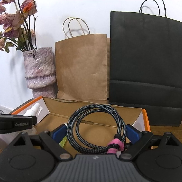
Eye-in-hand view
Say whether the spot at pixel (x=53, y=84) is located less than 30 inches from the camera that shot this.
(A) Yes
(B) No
(A) Yes
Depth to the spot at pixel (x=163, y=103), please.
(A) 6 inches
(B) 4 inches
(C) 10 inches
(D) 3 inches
(C) 10 inches
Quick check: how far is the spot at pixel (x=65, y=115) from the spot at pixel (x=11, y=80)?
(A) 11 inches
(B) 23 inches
(B) 23 inches
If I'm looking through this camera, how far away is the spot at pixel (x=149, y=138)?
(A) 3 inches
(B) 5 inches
(A) 3 inches
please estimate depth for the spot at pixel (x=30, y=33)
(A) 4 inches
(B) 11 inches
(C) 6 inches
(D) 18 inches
(B) 11 inches
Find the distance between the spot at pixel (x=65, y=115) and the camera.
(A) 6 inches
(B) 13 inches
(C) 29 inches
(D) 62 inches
(B) 13 inches
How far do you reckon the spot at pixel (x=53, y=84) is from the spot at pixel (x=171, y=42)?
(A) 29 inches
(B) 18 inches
(B) 18 inches
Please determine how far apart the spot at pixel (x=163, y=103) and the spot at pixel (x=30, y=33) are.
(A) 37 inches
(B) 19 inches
(B) 19 inches
